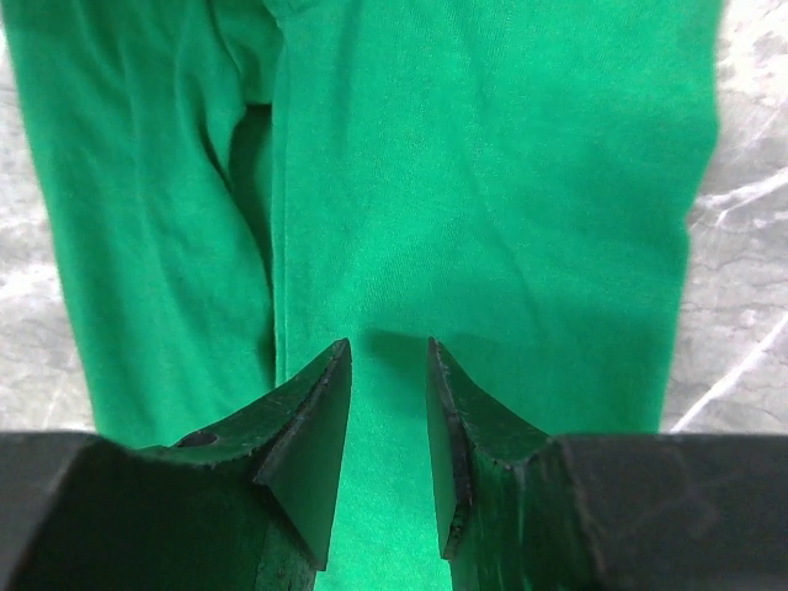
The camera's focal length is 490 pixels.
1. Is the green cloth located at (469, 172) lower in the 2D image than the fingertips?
No
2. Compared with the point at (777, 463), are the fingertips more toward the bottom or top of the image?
Top
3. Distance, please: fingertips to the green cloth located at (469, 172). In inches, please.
About 2.3 inches
